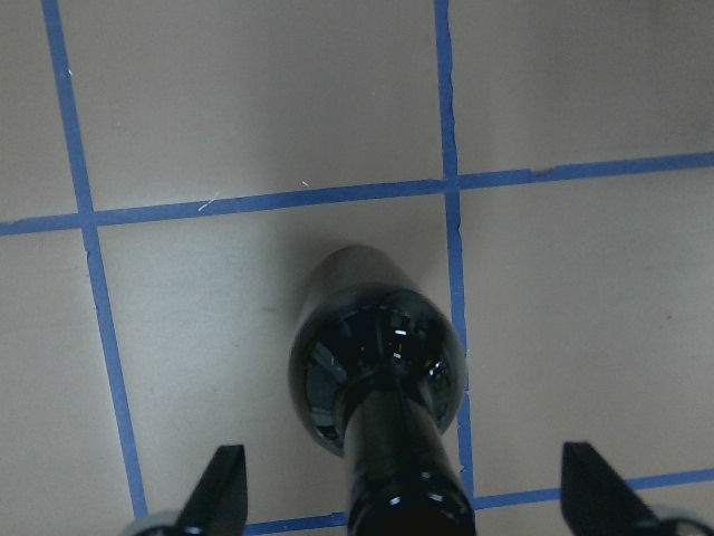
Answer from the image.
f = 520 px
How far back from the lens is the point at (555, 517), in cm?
39.4 cm.
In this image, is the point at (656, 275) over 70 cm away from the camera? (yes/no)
No.
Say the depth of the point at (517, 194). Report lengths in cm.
34.9 cm.
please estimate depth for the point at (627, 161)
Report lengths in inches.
13.7 in.
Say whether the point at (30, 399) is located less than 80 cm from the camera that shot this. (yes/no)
Yes.
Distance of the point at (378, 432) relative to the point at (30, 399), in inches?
12.7 in.
